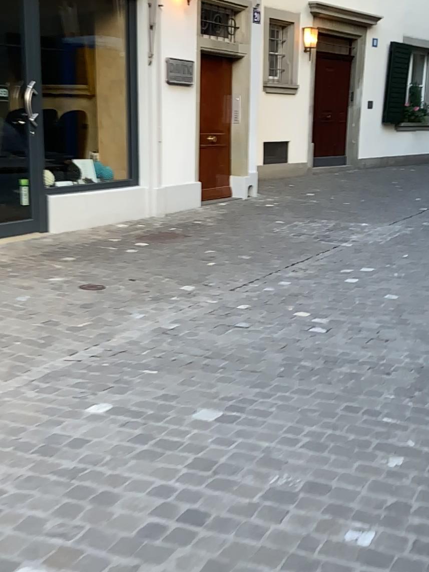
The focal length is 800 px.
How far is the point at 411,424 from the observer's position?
327 cm

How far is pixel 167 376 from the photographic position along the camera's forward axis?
395 cm

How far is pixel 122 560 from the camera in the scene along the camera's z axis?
7.75 feet

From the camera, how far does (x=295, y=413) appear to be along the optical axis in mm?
3431

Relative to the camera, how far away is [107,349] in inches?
172

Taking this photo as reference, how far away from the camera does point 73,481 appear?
9.40ft

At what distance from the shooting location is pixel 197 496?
2.72 meters

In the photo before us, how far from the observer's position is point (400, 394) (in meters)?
3.62

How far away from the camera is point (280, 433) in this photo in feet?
10.6
